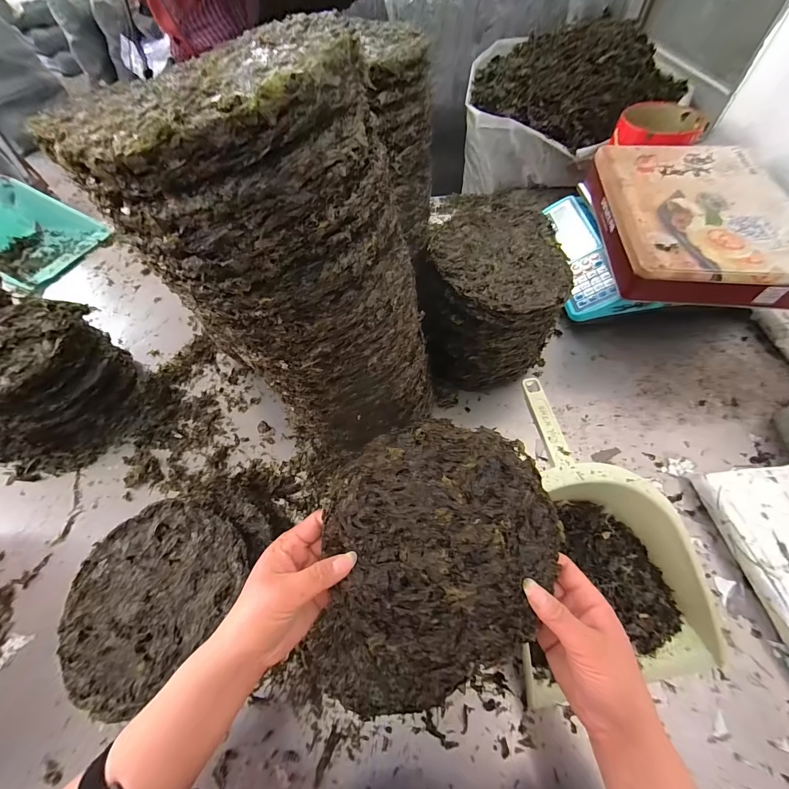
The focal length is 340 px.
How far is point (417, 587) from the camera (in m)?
0.276
